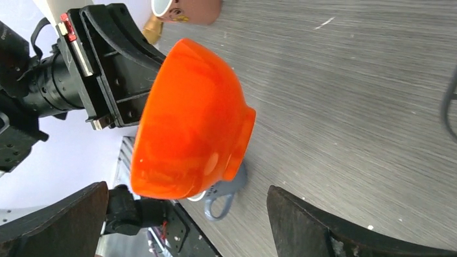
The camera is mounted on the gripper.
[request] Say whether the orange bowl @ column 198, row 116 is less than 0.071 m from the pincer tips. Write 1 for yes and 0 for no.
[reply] 1
